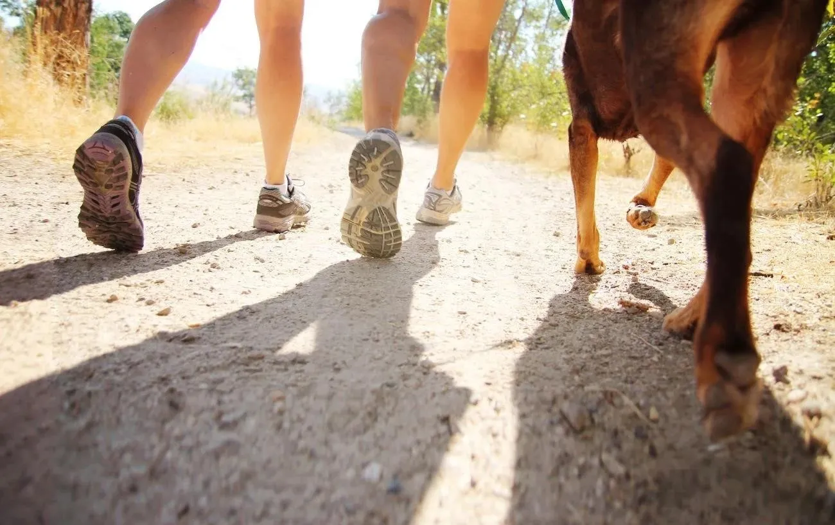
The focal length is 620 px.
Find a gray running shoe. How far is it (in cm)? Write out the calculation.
Location: (373, 196)
Edge pixels: (370, 256), (378, 128)
Size in the image = √((378 − 370)² + (256 − 128)²) = 128 px
Real size ≈ 25.0 cm
Depth = focal length × real size / size in the image = 620 × 25.0 / 128 = 121.1 cm
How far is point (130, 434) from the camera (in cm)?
71.6
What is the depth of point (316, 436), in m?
0.73
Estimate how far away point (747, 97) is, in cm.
91.8
